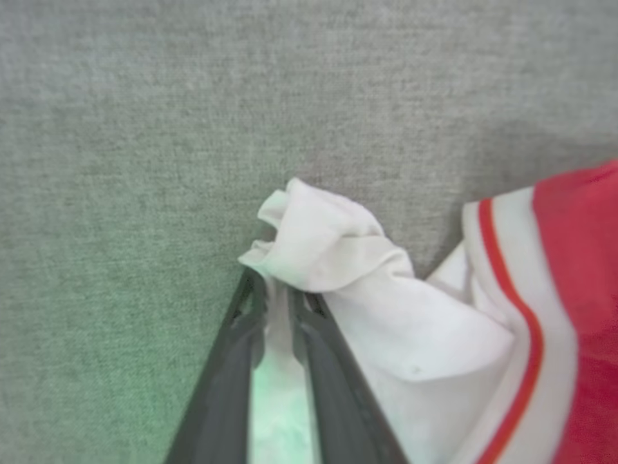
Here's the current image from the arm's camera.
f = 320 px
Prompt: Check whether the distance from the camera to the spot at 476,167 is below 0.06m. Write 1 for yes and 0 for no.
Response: 0

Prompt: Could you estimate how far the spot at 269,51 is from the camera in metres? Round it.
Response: 0.08m

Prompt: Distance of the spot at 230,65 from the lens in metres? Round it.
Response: 0.08m

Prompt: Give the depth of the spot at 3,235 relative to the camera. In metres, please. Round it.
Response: 0.08m

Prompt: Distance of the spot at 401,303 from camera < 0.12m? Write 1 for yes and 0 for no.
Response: 1

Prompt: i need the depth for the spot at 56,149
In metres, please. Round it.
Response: 0.08m

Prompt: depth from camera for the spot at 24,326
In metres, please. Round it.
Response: 0.08m

